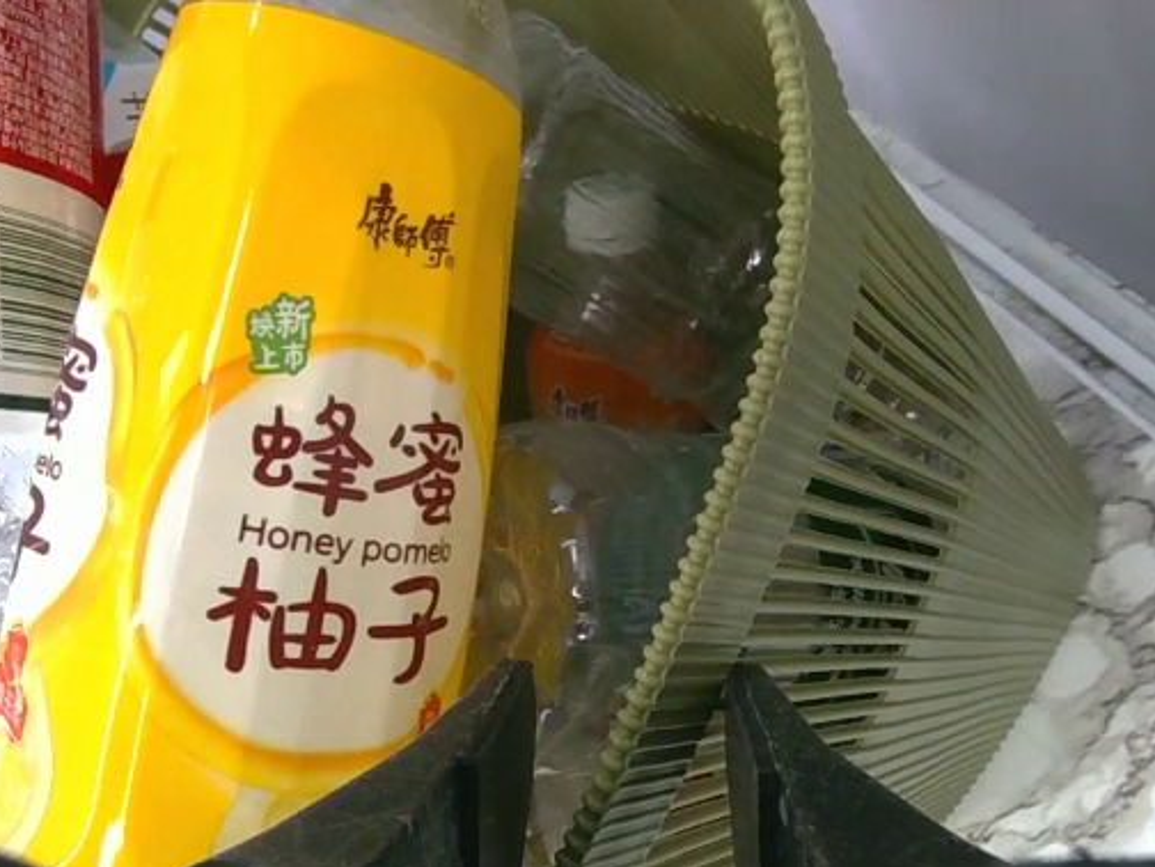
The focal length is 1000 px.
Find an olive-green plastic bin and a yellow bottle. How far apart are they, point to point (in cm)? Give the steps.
Olive-green plastic bin: pixel (883, 567), depth: about 17.7 cm
Yellow bottle: pixel (230, 659), depth: about 12.1 cm
Difference in the image plane: about 9.2 cm
Depth difference = 17.7 - 12.1 = 5.6 cm
Distance = sqrt(difference in the image plane^2 + depth difference^2) = sqrt(9.2^2 + 5.6^2) = 10.8 cm
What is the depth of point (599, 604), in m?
0.16
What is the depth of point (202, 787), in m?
0.12
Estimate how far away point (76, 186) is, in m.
0.16
